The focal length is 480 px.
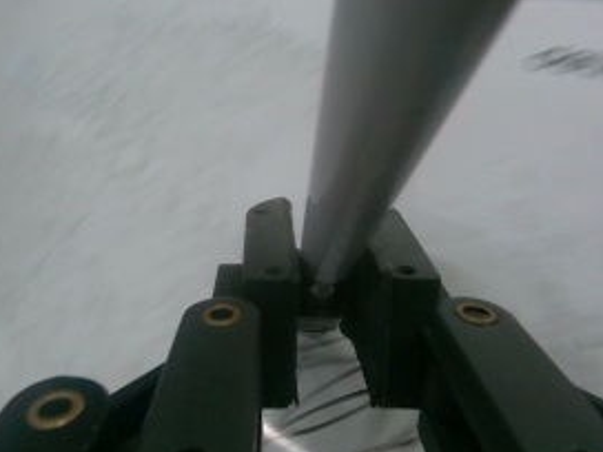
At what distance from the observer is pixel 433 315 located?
0.243 ft

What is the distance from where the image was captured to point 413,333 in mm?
76

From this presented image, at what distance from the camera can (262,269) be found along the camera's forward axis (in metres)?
0.080

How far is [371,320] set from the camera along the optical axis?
83mm

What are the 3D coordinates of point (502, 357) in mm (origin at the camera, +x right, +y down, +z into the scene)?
(25, 17, 63)

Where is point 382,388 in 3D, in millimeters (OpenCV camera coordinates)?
(13, 26, 78)

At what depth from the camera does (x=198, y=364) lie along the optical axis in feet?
0.198

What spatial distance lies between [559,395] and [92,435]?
5.3 centimetres

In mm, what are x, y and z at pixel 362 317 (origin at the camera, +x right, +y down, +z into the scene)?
(11, 16, 87)

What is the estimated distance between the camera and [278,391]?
0.258ft

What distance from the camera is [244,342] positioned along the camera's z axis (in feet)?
0.213

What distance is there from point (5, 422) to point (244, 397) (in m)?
0.027

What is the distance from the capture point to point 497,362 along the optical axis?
62mm

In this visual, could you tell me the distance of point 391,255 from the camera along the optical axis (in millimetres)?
82
